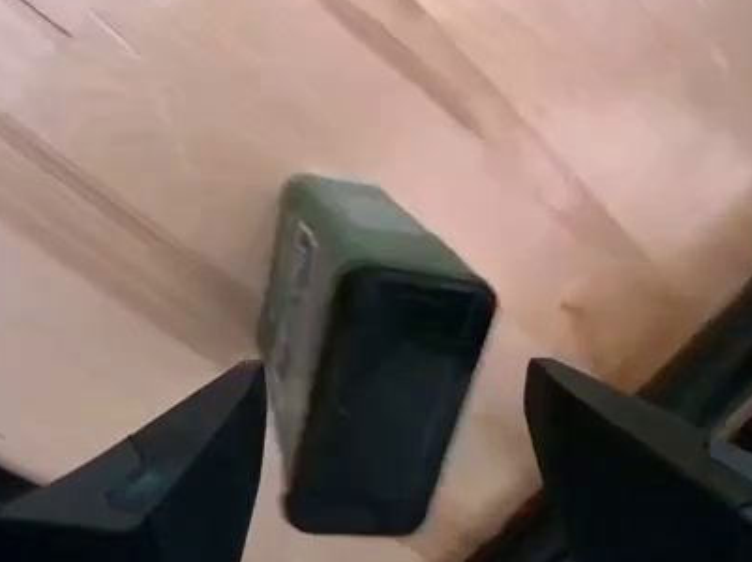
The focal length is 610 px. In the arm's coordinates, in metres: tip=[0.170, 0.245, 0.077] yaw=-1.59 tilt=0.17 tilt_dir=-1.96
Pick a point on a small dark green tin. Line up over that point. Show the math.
Small dark green tin: at (370, 349)
Spot straight below the gripper: (391, 351)
Offset right in the image ≈ -0.004 m
Offset up in the image ≈ 0.001 m
Image right, in the arm's axes = (cos(yaw), sin(yaw)) = (cos(-1.59), sin(-1.59)) = (-0.019, -1.000)
Image up, in the arm's axes = (-sin(yaw), cos(yaw)) = (1.000, -0.019)
Move = offset right × image right + offset up × image up = -0.004 × (-0.019, -1.000) + 0.001 × (1.000, -0.019) = (0.001, 0.004) m
New position = tip + move = (0.170, 0.245) + (0.001, 0.004) = (0.171, 0.249) m
Length of the move = √(0.001² + 0.004²) = 0.004 m
Lined up before the move (within 0.02 m)? 0.004 < 0.02, so yes
